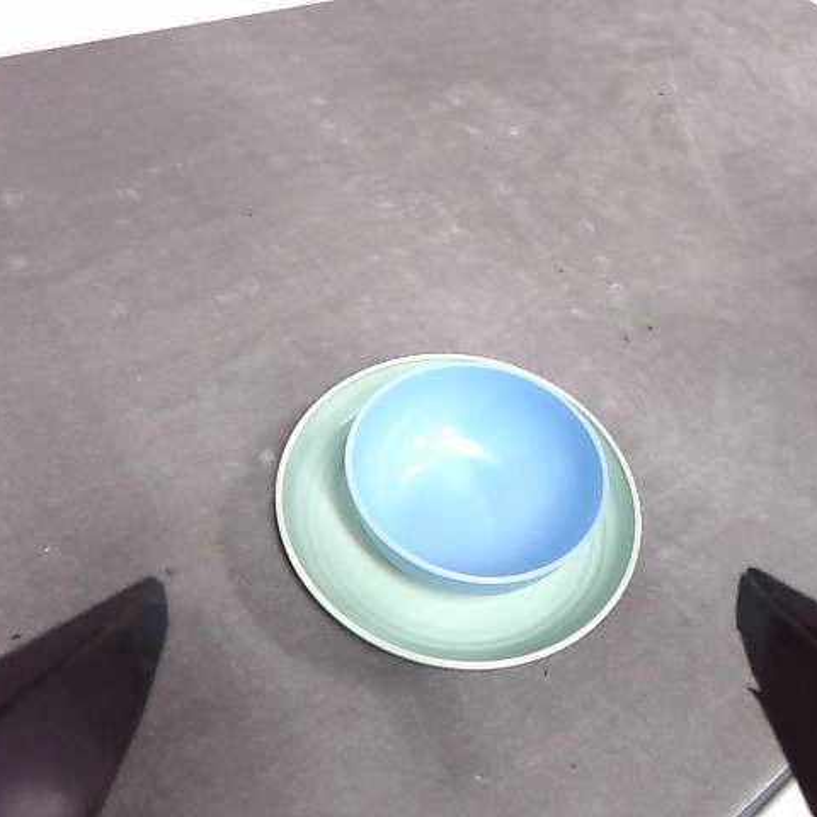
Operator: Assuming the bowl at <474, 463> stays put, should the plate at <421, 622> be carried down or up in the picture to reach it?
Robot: up
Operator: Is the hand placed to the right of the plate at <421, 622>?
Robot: yes
